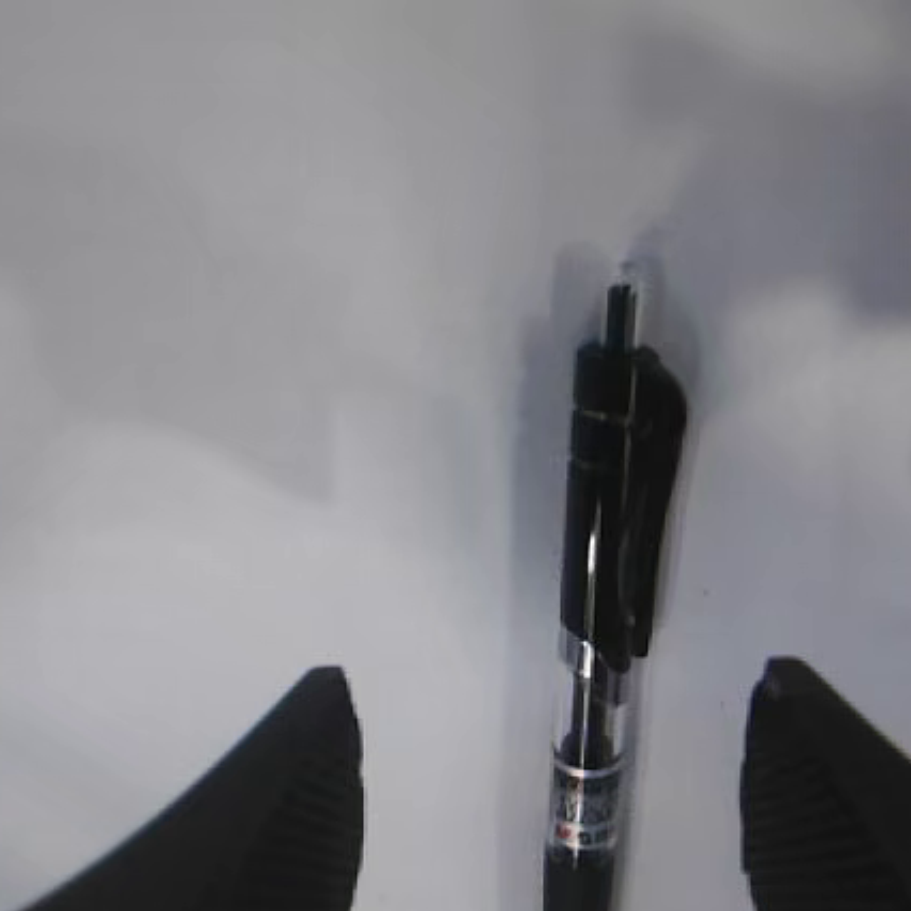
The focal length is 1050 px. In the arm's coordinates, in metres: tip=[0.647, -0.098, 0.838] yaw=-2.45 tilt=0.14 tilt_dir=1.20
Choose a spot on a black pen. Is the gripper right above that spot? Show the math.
Black pen: at (601, 644)
Where the gripper would land: (568, 540)
Error right in the picture ≈ 0.005 m
Error up in the picture ≈ -0.016 m
Picture right, in the arm's axes = (cos(yaw), sin(yaw)) = (cos(-2.45), sin(-2.45)) = (-0.770, -0.638)
Picture up, in the arm's axes = (-sin(yaw), cos(yaw)) = (0.638, -0.770)
Move = error right × picture right + error up × picture up = 0.005 × (-0.770, -0.638) + (-0.016) × (0.638, -0.770) = (-0.014, 0.009) m
Target = tip + move = (0.647, -0.098) + (-0.014, 0.009) = (0.633, -0.089) m
Length of the move = √((-0.014)² + 0.009²) = 0.017 m
Lined up (within 0.02 m)? 0.017 < 0.02, so yes
